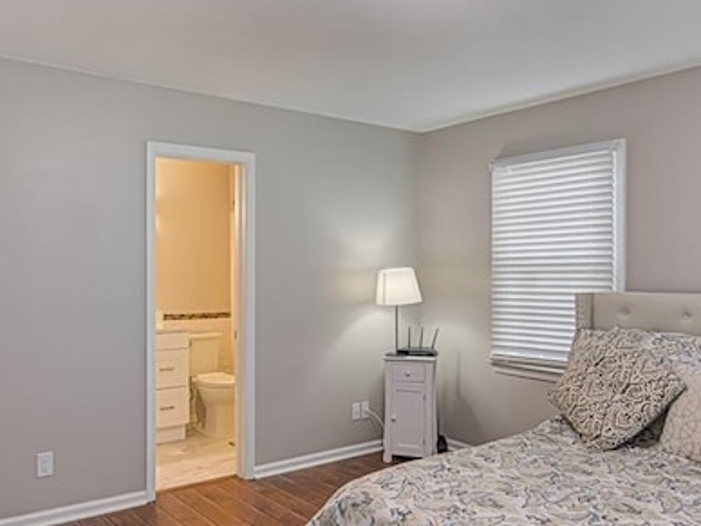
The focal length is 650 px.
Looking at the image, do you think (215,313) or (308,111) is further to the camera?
(215,313)

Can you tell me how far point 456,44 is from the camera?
3149 mm

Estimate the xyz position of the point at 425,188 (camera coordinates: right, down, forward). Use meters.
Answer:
(0.57, -0.57, 5.08)

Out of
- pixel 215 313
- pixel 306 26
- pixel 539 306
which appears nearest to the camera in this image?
pixel 306 26

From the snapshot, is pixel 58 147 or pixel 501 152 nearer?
pixel 58 147

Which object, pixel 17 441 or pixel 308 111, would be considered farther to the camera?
pixel 308 111

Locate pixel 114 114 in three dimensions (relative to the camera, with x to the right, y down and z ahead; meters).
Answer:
(-1.33, -0.83, 3.53)

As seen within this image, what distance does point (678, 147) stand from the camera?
366cm

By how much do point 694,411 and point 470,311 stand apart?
2013 mm

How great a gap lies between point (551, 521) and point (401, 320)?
2.98m

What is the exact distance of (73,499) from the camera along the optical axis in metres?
3.36

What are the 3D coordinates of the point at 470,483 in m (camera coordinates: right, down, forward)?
(0.43, 0.80, 2.37)

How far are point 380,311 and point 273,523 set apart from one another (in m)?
1.87

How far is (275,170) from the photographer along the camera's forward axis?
14.0 feet

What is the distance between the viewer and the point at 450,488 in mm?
2308

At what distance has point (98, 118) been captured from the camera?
137 inches

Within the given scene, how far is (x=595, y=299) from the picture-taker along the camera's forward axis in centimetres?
387

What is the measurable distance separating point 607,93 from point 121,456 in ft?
11.6

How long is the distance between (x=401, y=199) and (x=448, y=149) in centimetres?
51

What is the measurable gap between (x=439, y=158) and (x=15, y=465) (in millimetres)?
3513

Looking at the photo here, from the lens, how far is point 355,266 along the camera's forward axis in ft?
15.4

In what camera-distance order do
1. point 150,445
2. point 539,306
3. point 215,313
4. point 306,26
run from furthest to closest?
point 215,313 → point 539,306 → point 150,445 → point 306,26

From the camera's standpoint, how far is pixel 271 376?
4.25 metres
